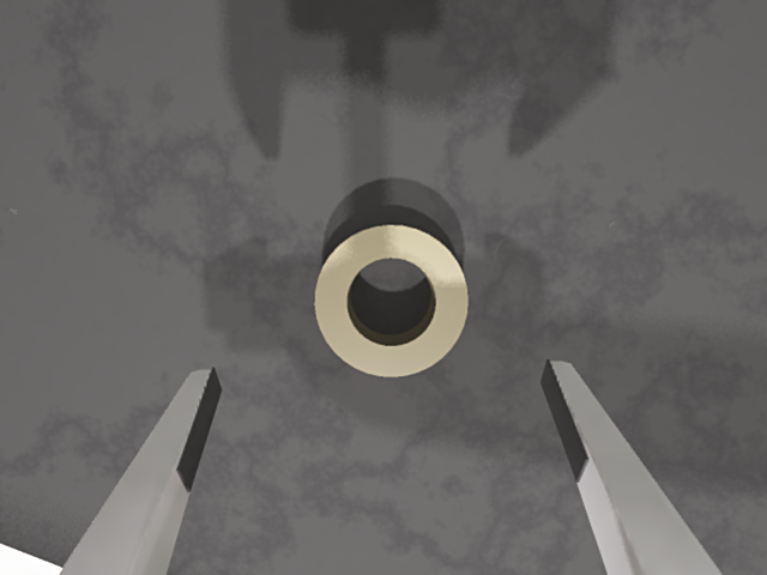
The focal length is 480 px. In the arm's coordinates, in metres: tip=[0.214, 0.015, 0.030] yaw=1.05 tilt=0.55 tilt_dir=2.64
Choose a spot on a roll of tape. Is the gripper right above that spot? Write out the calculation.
Roll of tape: at (397, 346)
Where the gripper would land: (382, 322)
Offset right in the picture: about 0.005 m
Offset up in the picture: about -0.005 m
Picture right, in the arm's axes = (cos(yaw), sin(yaw)) = (cos(1.05), sin(1.05)) = (0.498, 0.867)
Picture up, in the arm's axes = (-sin(yaw), cos(yaw)) = (-0.867, 0.498)
Move = offset right * picture right + offset up * picture up = 0.005 * (0.498, 0.867) + (-0.005) * (-0.867, 0.498) = (0.007, 0.002) m
Target = tip + move = (0.214, 0.015) + (0.007, 0.002) = (0.221, 0.017) m
Length of the move = sqrt(0.007^2 + 0.002^2) = 0.007 m
Lined up (within 0.02 m)? 0.007 < 0.02, so yes
